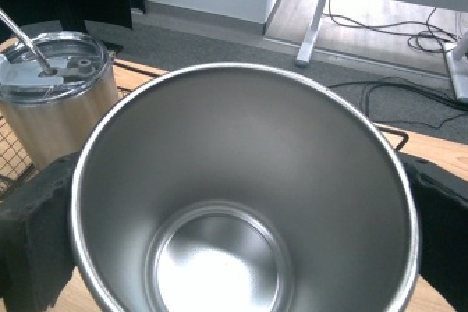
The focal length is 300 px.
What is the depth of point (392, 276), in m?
0.07
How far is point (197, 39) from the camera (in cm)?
172.9
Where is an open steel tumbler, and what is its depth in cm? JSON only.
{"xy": [243, 192], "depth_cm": 11.4}
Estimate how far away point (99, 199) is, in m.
0.08
